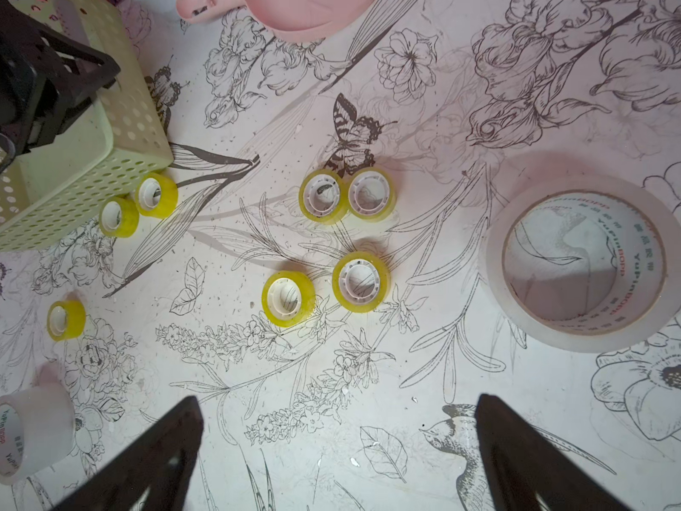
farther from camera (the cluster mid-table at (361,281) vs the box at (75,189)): The box
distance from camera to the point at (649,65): 19.9 centimetres
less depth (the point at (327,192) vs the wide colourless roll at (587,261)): The wide colourless roll at (587,261)
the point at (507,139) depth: 22.6 centimetres
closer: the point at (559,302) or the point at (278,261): The point at (559,302)
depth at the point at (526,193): 18.3 centimetres
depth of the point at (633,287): 17.8 centimetres
